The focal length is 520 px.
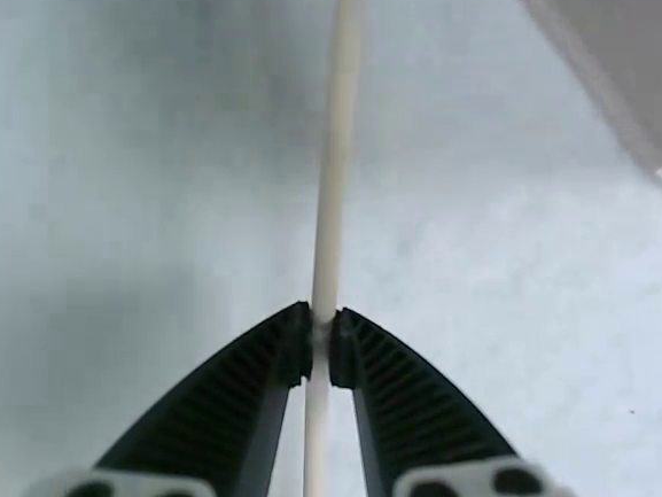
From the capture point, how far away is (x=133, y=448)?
0.088 metres

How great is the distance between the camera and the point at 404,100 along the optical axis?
16.2 centimetres

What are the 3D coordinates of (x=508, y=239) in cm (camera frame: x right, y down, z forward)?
(5.9, -0.3, 16.9)

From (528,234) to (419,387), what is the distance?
8.6 centimetres

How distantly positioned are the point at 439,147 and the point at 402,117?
0.050 ft

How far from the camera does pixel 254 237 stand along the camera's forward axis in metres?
0.171

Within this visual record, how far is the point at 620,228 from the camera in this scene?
16.7 centimetres

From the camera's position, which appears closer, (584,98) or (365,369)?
(365,369)

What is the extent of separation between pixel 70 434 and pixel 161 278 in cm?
6.6

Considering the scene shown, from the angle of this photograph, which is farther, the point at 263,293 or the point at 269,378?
the point at 263,293

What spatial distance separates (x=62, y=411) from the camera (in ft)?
0.601

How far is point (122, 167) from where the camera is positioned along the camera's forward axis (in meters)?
0.168

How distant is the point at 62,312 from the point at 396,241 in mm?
114

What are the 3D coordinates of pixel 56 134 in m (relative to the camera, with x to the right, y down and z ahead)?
(-0.086, -0.035, 0.167)

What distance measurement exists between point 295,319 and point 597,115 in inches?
4.49

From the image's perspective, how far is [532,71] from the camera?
15.9cm

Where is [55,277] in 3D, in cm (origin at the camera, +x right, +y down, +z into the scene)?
(-9.1, 1.0, 17.5)

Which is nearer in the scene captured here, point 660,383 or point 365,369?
point 365,369

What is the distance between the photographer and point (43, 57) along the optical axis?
16.3cm

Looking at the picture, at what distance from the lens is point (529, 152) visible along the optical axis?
0.164 m
